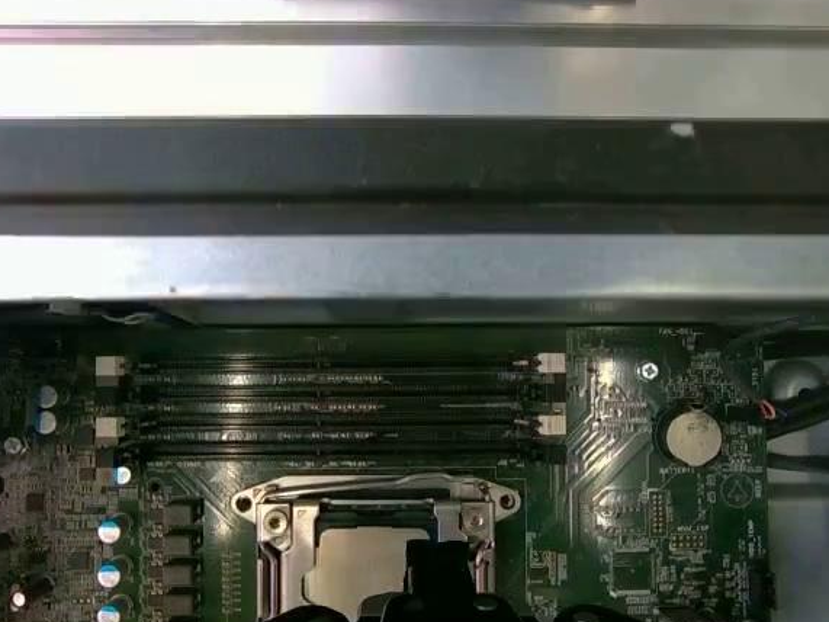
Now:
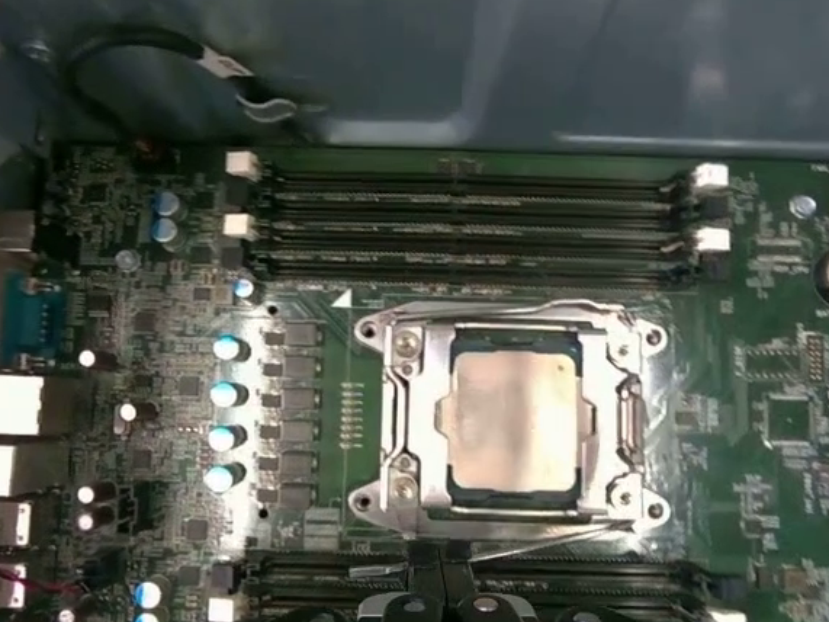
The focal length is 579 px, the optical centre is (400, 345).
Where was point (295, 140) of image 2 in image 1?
[168, 325]
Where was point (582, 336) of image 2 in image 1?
[437, 509]
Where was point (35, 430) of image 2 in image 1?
out of view
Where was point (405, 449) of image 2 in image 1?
hidden
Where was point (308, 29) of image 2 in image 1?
hidden
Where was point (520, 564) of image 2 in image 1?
out of view
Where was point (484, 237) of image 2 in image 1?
[348, 413]
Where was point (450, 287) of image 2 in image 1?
[318, 459]
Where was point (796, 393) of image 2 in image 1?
[639, 545]
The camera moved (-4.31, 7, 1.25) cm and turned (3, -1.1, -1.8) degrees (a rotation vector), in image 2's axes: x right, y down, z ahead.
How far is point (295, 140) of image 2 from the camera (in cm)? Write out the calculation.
Match in image 1: (168, 325)
Lens distortion: small
Corrected for the turn = (168, 325) rotated by (-3, 1.1, 1.8) degrees = (181, 348)
Shift in y = 348 - 140 = 208 px
Pixels from centre = 348 - 345 = 3 px
Depth = (focal length * move down - pixels from centre * move ahead) / shift = (579 * 7 - 3 * 1.25) / 208 = (4053 - 3.75) / 208 = 4049.25 / 208 = 19.5 cm
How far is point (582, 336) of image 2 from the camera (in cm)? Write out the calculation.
Match in image 1: (437, 509)
Lens distortion: small
Corrected for the turn = (437, 509) rotated by (-3, 1.1, 1.8) degrees = (443, 544)
Shift in y = 544 - 336 = 208 px
Pixels from centre = 544 - 345 = 199 px
Depth = (focal length * move down - pixels from centre * move ahead) / shift = (579 * 7 - 199 * 1.25) / 208 = (4053 - 248.75) / 208 = 3804.25 / 208 = 18.3 cm
